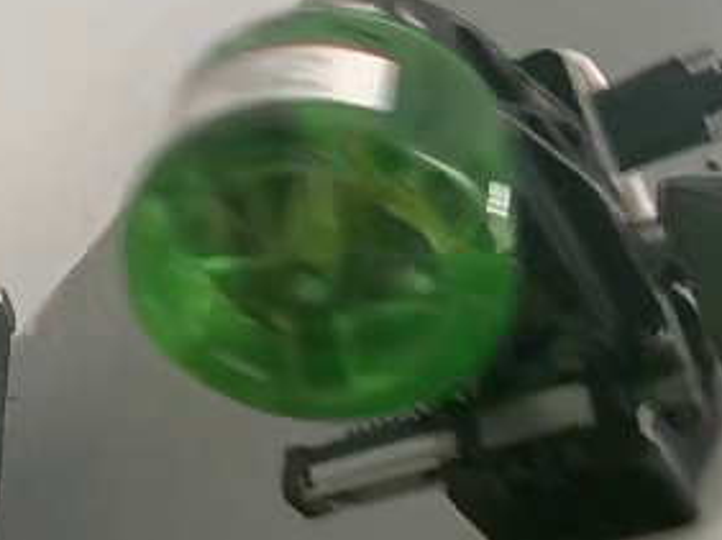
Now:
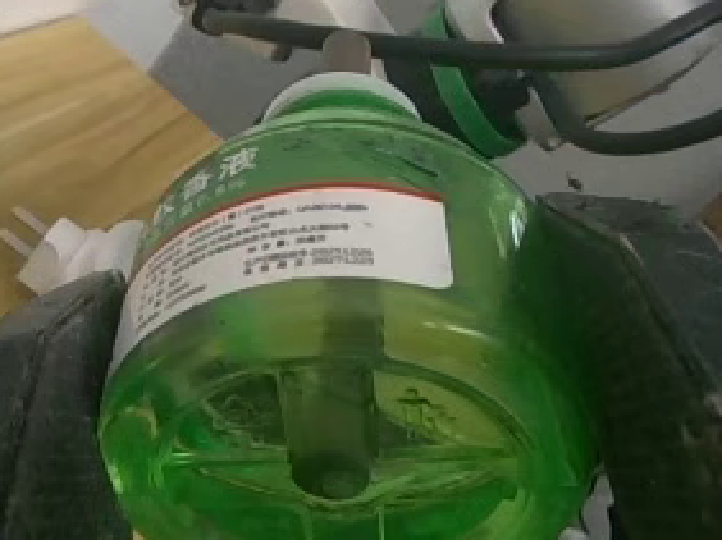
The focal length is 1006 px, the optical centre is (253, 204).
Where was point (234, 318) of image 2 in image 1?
moved
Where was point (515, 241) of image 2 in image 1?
on the gripper
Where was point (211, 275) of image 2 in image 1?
moved
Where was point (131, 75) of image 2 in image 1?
out of view
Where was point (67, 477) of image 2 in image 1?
on the gripper
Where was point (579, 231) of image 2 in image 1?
on the gripper
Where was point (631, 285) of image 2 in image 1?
on the gripper
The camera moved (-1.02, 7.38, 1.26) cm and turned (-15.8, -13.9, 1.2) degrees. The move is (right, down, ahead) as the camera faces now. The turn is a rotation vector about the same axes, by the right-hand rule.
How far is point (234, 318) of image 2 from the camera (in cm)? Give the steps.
Same point in image 1: it moved, so can't triangulate
Depth ≈ 8.2 cm
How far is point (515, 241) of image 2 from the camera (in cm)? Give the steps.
Same point in image 1: it moves with the camera, so can't triangulate
Depth ≈ 9.1 cm
